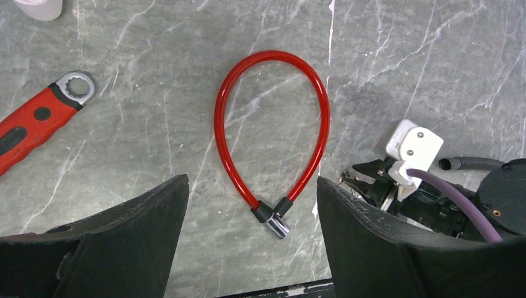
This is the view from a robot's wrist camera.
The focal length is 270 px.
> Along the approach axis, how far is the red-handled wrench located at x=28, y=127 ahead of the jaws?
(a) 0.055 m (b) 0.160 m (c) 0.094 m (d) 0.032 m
(c) 0.094 m
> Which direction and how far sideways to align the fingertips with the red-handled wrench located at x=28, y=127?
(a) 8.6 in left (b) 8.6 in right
(a) 8.6 in left
